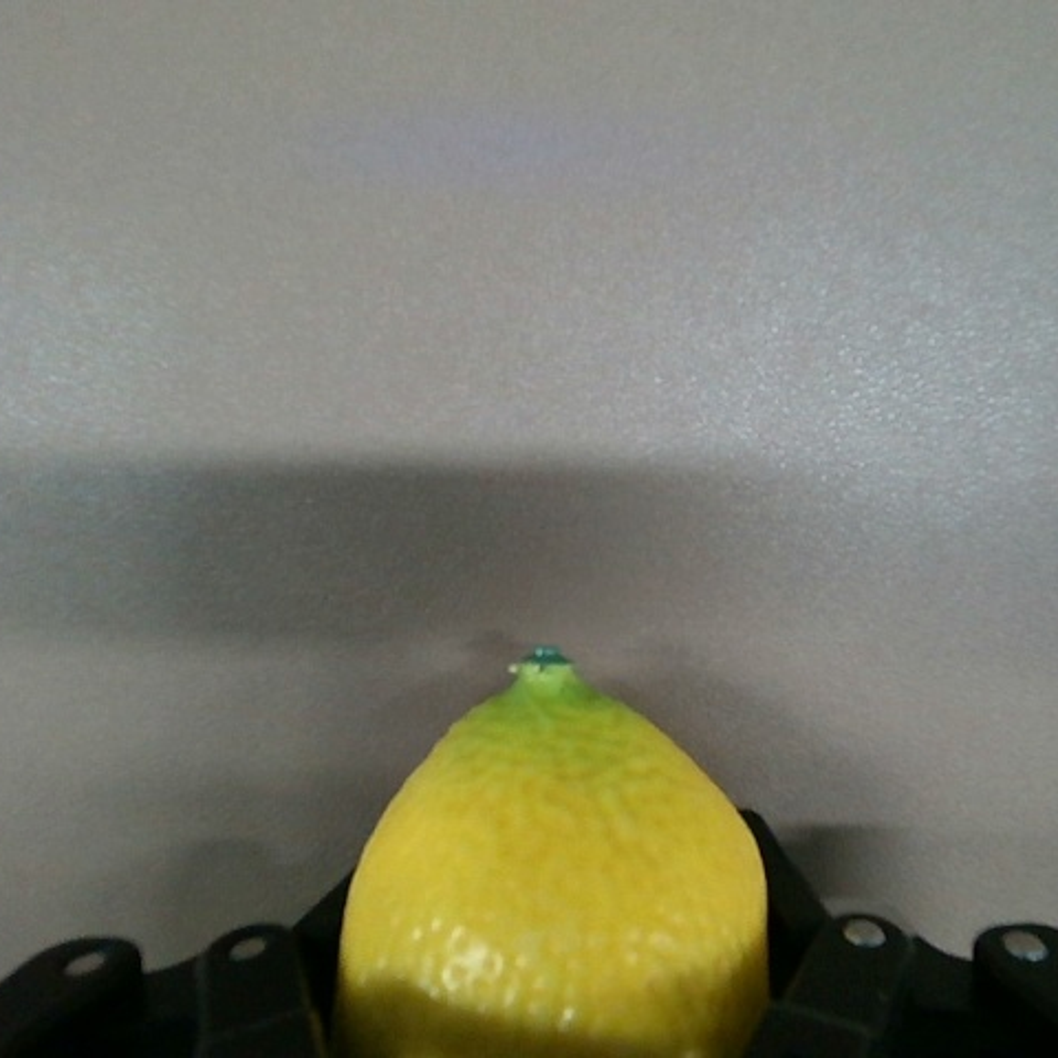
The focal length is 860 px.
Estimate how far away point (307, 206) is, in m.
0.138
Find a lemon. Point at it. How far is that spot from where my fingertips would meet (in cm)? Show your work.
Where the fingertips would meet: pixel (586, 842), depth ≈ 16.4 cm
Lemon: pixel (556, 893), depth ≈ 9.9 cm
Forward = object depth - fingertip depth = 9.9 - 16.4 = -6.5 cm
Right of the fingertips ≈ 0.1 cm
Down from the fingertips ≈ -1.8 cm
Straight-line distance = √(forward² + right² + down²) = √((-6.5)² + 0.1² + (-1.8)²) = 6.7 cm
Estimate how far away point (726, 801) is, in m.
0.124
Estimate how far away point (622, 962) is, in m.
0.097
